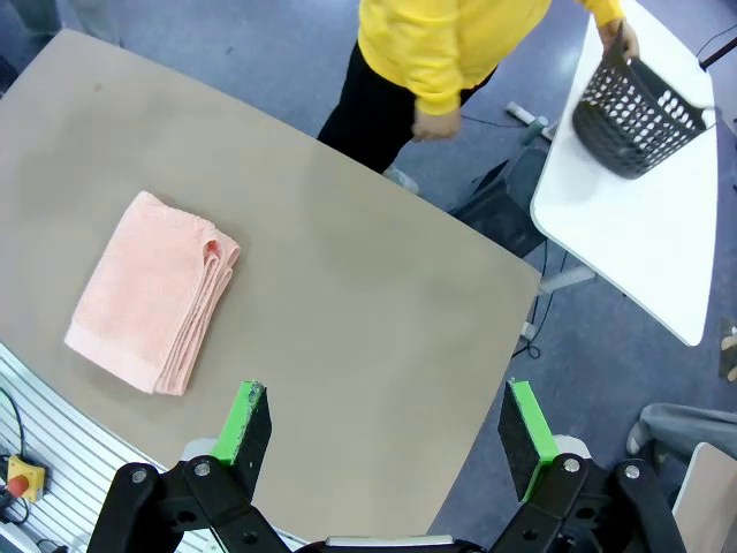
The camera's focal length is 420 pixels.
Between the spot at pixel (514, 288) and the spot at pixel (220, 274), the more distant from the lens is the spot at pixel (514, 288).
The spot at pixel (256, 32) appears at a camera distance of 1678 mm.
The spot at pixel (65, 198) is at a depth of 593 mm.
A string stretched from the spot at pixel (514, 288) to the spot at pixel (280, 171) would measure 456 mm.
The direct distance between the spot at pixel (220, 274) and the spot at pixel (255, 166) works out to 201 mm.
The spot at pixel (503, 272) sits 716 mm from the camera.
The spot at pixel (65, 198) and the spot at pixel (256, 32) sit about 1503 mm from each other.
Seen from the camera, the spot at pixel (255, 166) lies at a depth of 667 mm.
